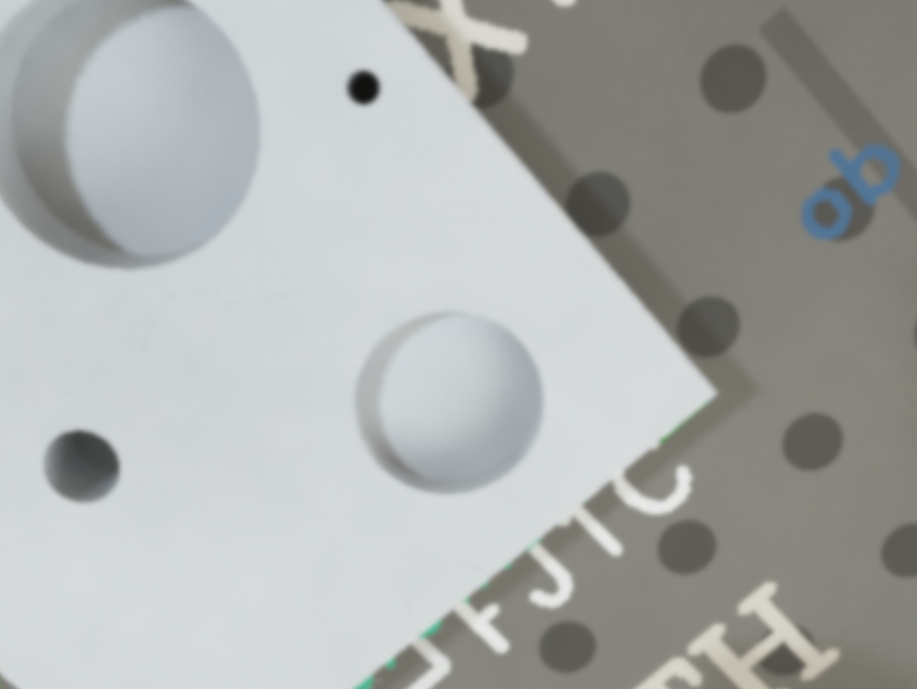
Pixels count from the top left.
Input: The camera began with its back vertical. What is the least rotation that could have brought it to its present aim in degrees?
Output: 76°.
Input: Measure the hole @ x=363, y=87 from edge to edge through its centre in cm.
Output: 0.4 centimetres.
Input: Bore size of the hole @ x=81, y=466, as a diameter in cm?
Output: 1.1 centimetres.
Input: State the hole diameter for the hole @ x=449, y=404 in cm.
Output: 2.7 centimetres.
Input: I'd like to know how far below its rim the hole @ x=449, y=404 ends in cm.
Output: 0.6 centimetres.
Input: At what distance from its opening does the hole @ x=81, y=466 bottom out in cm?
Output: 1.5 centimetres.
